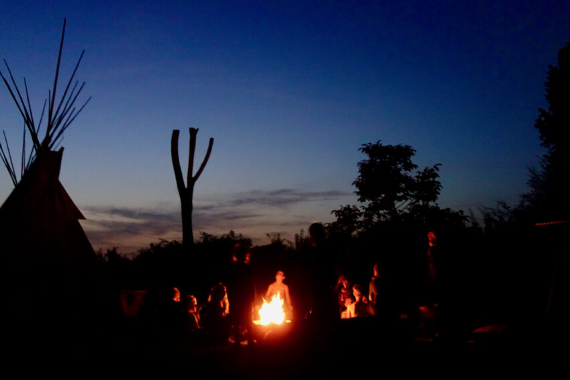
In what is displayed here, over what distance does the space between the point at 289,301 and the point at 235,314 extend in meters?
1.09

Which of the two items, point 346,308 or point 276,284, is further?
point 346,308

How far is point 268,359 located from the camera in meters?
4.48

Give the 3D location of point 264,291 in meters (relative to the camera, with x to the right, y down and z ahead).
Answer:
(-0.58, 2.78, 11.74)

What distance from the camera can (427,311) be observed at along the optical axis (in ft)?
22.3

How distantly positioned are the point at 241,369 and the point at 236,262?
171 centimetres

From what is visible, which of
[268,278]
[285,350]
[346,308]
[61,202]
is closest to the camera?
[285,350]

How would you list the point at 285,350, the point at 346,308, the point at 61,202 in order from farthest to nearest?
the point at 346,308 → the point at 61,202 → the point at 285,350

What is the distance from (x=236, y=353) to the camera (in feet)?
19.3

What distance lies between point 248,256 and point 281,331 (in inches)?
45.2

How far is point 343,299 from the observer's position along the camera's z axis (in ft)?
29.0

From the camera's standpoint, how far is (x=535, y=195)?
2131 centimetres

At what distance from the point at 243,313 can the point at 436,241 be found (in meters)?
3.11

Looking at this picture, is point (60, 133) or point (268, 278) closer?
point (60, 133)

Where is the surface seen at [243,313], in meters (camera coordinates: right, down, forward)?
(-0.60, 1.78, 6.15)

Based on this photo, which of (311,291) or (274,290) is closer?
(311,291)

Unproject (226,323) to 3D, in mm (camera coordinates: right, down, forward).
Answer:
(-980, 2242, 7124)

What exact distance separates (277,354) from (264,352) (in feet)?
0.64

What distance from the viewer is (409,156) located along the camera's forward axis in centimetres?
1355

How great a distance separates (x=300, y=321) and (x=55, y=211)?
4032 mm

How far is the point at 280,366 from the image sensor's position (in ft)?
14.2

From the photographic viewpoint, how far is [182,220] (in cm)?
1139

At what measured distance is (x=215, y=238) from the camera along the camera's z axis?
15.5 m
